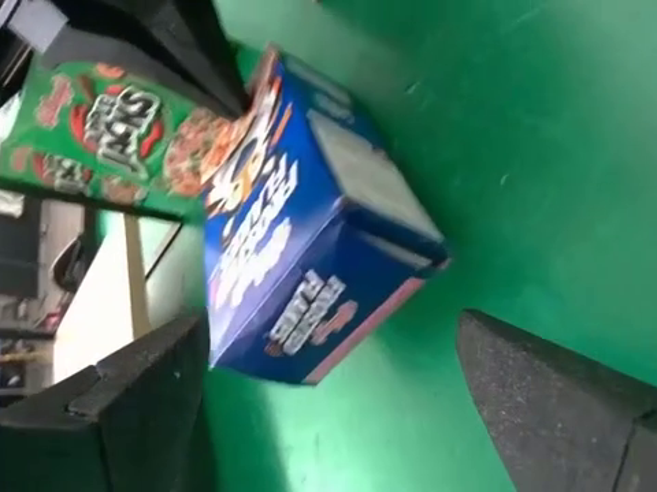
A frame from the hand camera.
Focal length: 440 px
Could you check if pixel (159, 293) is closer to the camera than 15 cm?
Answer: No.
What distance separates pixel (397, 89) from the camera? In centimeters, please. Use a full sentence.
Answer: Along the camera's viewing axis, pixel (397, 89) is 18.5 cm out.
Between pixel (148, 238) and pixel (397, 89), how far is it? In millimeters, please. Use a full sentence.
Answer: The distance of pixel (397, 89) from pixel (148, 238) is about 266 mm.
